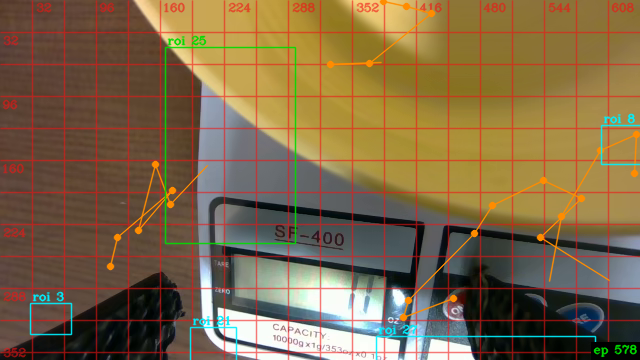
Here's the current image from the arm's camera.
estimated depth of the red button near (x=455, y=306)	9.9 centimeters
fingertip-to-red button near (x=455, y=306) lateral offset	4.2 centimeters to the right
